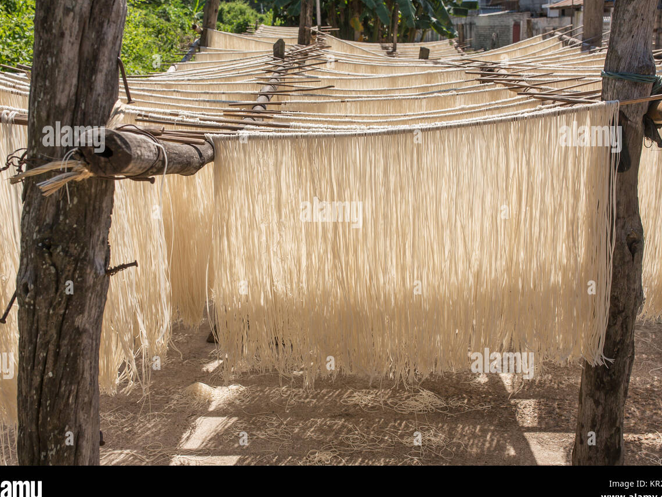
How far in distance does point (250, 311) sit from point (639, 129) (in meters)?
1.87

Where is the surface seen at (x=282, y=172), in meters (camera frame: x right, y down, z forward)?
(-0.22, -0.34, 2.72)

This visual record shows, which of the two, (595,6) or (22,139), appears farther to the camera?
(595,6)

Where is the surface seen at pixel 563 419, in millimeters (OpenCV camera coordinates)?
(1395, 1027, 3663)

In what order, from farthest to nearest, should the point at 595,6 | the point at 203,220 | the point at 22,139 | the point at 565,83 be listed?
the point at 595,6 > the point at 565,83 > the point at 203,220 > the point at 22,139

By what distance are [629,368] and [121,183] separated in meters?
2.42

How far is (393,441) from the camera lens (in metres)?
3.44

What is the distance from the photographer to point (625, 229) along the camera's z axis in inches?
105

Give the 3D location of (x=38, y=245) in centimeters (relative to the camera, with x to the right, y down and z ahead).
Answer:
(-93, -1, 194)

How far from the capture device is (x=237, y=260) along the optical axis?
2.73m

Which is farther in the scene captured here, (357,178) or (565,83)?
(565,83)

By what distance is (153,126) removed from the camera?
3082 millimetres

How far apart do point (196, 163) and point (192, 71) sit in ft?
12.2

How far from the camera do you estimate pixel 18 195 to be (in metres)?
2.43

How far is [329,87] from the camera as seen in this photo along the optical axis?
439 cm

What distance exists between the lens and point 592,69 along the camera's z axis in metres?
4.39

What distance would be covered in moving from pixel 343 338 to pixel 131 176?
124 cm

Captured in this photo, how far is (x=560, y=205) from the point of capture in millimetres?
2616

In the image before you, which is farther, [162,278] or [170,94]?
[170,94]

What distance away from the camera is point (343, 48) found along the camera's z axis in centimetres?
883

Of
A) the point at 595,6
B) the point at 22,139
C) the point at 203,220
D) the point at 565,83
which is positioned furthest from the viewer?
the point at 595,6

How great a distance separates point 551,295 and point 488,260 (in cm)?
30

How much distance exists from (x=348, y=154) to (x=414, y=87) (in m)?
2.02
